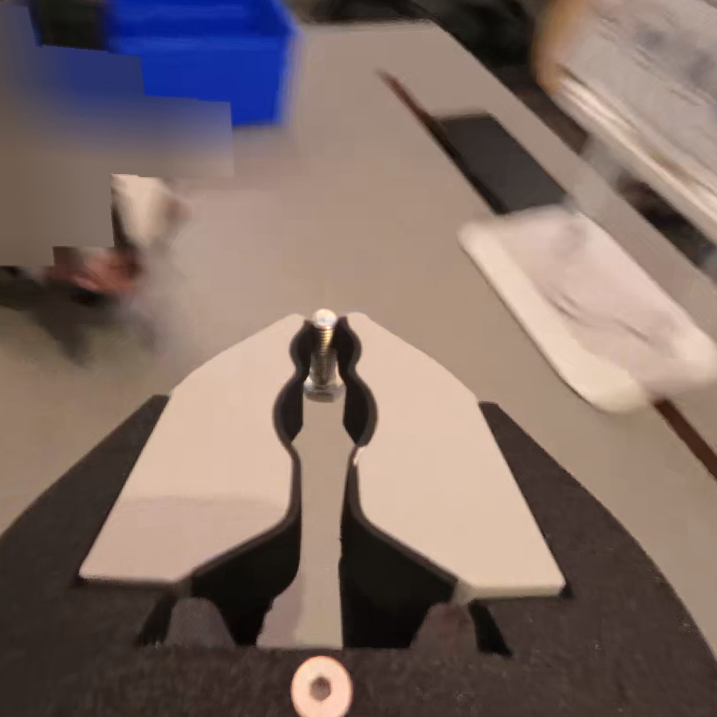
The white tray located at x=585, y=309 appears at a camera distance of 18.6 inches.
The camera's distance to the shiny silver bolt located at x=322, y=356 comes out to 5.4 inches.
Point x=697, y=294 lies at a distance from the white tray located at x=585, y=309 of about 5.7 inches.
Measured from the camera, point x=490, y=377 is 16.6 inches away.
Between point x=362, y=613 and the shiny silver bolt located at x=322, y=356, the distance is 9.0 inches.
